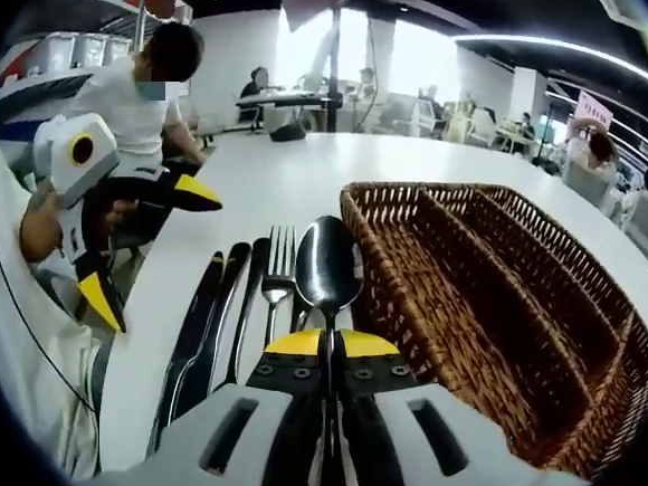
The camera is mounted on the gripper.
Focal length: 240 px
- please estimate depth for the basket near 493,304
(a) 13cm
(b) 6cm
(c) 3cm
(d) 1cm
- a
- Looking at this photo, what's the depth of the spoon near 329,268?
(a) 7cm
(b) 15cm
(c) 10cm
(d) 5cm
- b
- Depth reading at the point at 238,182?
(a) 20cm
(b) 33cm
(c) 54cm
(d) 89cm
- b
- What depth would a depth sensor at the camera report for the fork near 277,273?
(a) 38cm
(b) 19cm
- b
- How far away does the point at 393,104 sit from the point where this was shot?
(a) 271cm
(b) 172cm
- a
